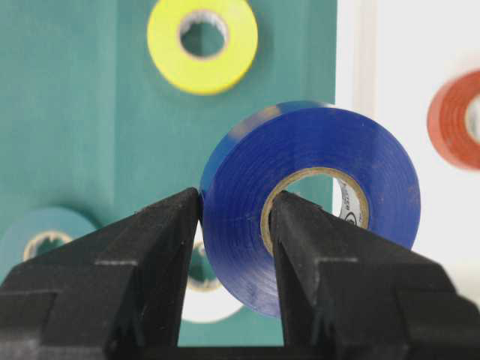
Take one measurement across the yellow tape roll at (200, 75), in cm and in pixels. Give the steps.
Physical size ≈ 7.2 cm
Opposite edges: (148, 47), (256, 47)
Size in pixels = 256 - 148 = 108 px
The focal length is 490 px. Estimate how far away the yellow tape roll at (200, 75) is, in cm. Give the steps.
Depth = focal length · physical size / size in pixels = 490 · 7.2 / 108 = 32.7 cm
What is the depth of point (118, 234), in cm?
10.9
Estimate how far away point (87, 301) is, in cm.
7.9
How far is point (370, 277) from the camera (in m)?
0.084
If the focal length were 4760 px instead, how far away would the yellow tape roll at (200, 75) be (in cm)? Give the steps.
Depth = focal length · physical size / size in pixels = 4760 · 7.2 / 108 = 317.3 cm
